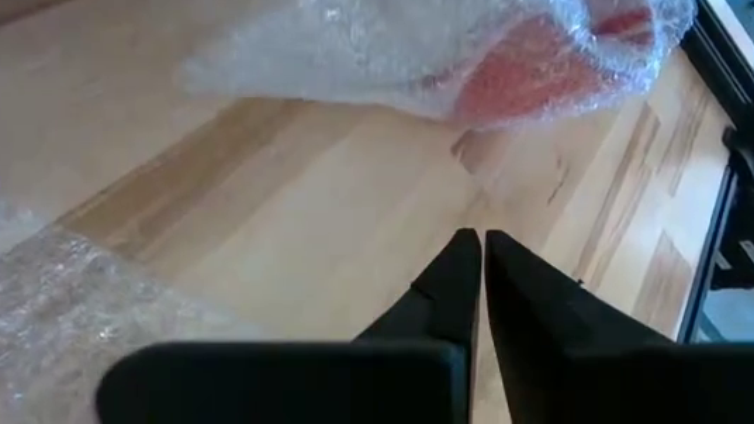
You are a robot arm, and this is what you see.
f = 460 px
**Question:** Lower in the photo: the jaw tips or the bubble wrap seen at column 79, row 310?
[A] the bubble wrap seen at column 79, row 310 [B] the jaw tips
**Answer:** [A]

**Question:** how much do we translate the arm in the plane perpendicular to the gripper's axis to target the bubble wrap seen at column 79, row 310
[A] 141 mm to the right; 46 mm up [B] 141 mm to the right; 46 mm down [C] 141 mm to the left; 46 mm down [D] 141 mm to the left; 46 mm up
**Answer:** [C]

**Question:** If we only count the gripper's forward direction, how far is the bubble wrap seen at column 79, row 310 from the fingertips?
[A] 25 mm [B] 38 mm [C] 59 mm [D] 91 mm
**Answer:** [B]

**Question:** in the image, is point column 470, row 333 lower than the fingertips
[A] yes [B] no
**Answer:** [A]

